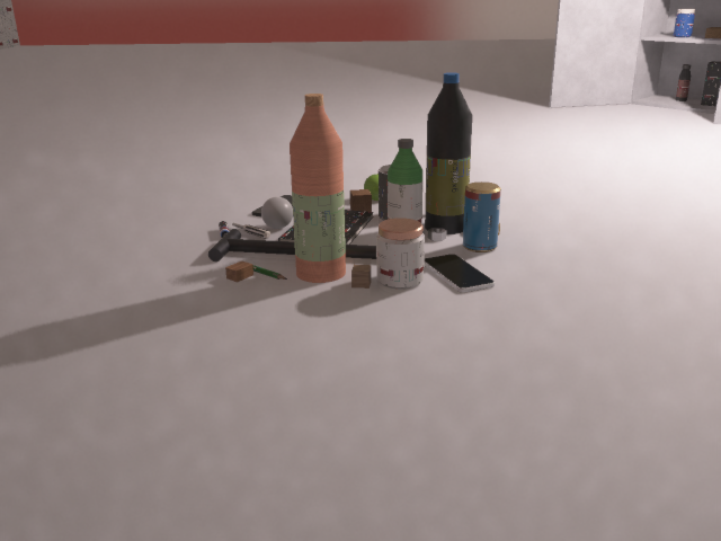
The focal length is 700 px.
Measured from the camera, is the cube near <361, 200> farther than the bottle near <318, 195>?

Yes.

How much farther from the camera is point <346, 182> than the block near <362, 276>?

0.61 meters.

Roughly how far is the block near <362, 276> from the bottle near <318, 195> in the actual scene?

0.15 meters.

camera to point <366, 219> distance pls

1.48 meters.

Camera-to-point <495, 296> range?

1.14 meters.

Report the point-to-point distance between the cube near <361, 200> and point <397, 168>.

0.22 meters.

